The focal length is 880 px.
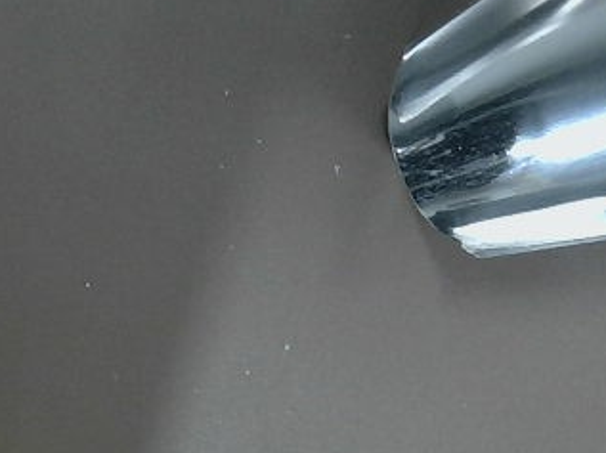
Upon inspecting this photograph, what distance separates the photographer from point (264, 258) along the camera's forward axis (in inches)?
11.91

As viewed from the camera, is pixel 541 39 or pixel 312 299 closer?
pixel 541 39

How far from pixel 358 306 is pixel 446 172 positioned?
5.5 centimetres

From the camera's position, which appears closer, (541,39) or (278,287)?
(541,39)

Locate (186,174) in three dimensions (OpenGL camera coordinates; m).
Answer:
(-0.039, 0.017, -0.303)

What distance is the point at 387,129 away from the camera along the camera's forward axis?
0.298 m

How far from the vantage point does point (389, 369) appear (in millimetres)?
302

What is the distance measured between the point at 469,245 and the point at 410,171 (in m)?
0.032

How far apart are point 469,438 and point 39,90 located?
0.187m

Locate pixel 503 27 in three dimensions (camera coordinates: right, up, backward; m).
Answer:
(0.062, 0.061, -0.274)

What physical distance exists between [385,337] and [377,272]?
0.023 meters

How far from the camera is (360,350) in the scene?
0.992 feet

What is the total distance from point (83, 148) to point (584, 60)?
0.165 meters

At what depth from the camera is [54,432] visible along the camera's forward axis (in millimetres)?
309

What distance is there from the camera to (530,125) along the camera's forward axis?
27.9 cm

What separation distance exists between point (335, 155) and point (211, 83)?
0.047 meters

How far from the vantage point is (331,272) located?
0.990 feet

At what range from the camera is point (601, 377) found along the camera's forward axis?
0.299 m

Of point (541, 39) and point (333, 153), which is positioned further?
point (333, 153)

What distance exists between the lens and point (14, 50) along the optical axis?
0.997 ft

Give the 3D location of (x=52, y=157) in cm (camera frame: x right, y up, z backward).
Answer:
(-8.3, 2.3, -30.5)
